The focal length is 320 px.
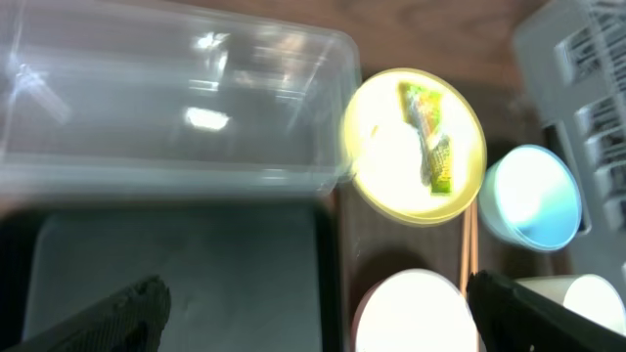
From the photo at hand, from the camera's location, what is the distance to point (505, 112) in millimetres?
443

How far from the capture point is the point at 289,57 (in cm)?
29.3

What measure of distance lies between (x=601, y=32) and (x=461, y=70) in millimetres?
154

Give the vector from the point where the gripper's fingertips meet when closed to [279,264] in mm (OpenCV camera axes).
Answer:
(-35, 55, 224)

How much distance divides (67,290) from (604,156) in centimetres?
57.7

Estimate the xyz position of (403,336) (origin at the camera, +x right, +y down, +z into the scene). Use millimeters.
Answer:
(92, 167, 329)

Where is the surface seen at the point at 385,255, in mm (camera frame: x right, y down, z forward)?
(78, 87, 351)

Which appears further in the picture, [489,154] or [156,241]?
[489,154]

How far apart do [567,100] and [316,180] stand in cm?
37.8

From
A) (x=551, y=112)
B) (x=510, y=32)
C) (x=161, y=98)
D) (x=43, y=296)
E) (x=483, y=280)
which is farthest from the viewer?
(x=510, y=32)

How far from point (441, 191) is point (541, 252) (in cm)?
16.6

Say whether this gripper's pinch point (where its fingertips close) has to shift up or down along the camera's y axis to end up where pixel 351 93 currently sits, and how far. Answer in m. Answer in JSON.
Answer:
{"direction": "up", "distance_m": 0.105}

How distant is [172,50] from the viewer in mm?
278

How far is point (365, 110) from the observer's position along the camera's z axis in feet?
1.244

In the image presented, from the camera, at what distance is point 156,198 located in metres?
0.280

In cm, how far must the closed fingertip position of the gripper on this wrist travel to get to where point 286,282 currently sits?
23.5

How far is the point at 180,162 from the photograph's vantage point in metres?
0.318

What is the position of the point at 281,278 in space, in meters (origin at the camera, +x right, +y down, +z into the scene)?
(-0.034, 0.101, 0.317)

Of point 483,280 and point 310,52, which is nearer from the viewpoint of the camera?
point 483,280

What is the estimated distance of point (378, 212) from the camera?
361mm

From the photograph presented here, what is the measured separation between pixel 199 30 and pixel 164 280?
0.221 metres

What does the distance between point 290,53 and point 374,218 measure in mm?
195

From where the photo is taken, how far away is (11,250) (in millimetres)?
252

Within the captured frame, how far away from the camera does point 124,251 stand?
0.288m

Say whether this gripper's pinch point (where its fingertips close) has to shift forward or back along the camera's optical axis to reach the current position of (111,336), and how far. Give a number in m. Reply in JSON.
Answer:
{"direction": "back", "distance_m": 0.021}

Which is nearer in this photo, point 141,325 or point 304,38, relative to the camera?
point 141,325

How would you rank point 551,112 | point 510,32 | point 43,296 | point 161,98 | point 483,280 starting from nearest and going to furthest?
1. point 483,280
2. point 43,296
3. point 161,98
4. point 551,112
5. point 510,32
